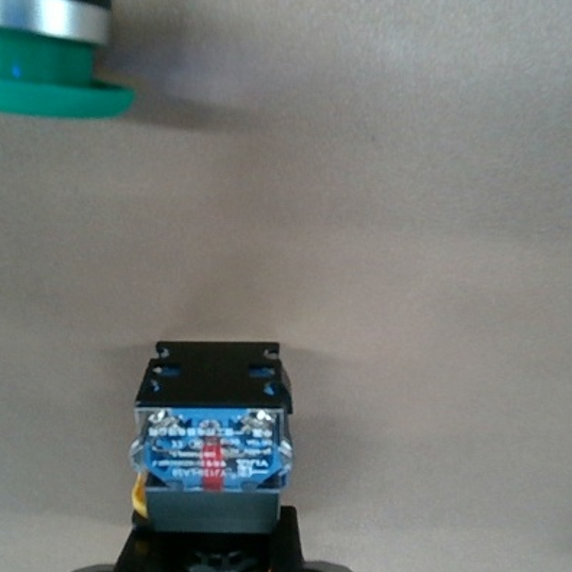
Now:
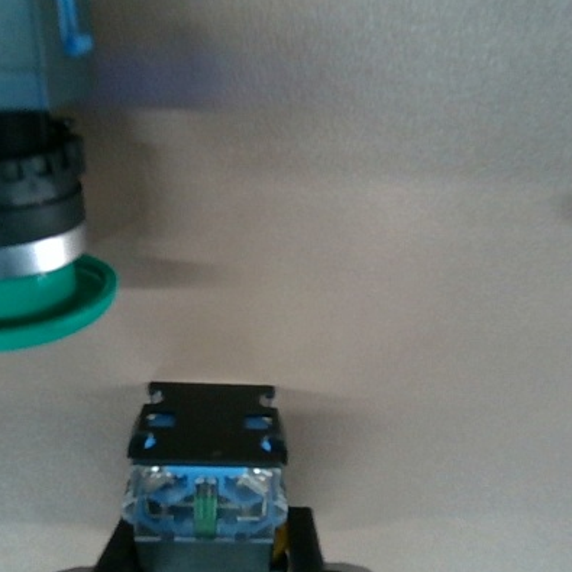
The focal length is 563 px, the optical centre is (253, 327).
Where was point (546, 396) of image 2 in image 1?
out of view
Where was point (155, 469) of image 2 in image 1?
moved
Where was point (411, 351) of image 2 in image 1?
out of view
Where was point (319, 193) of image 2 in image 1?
out of view
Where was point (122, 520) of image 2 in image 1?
on the gripper
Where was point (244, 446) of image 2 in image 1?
moved
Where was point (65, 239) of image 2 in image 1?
moved
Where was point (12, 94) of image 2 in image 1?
out of view
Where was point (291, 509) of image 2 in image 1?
on the gripper
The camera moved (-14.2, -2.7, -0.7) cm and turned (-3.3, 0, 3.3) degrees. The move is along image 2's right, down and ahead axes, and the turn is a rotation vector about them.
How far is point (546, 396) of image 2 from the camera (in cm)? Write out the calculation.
Same point in image 1: out of view, so can't triangulate
Depth: about 14.8 cm
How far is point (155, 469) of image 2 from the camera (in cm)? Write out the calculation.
Same point in image 1: it moved, so can't triangulate
Depth: about 12.7 cm
